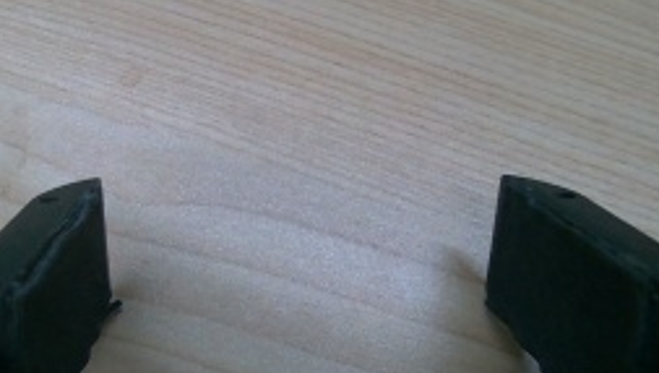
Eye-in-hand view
The distance between the lens and point (x=360, y=311) is 4 inches.
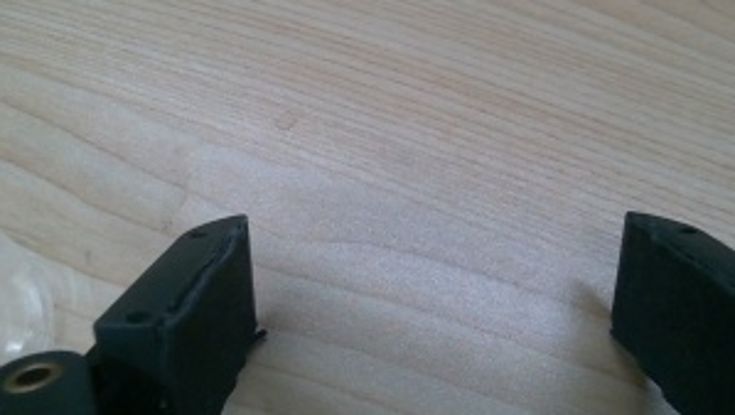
The distance between the lens and point (x=168, y=74) is 5 inches.
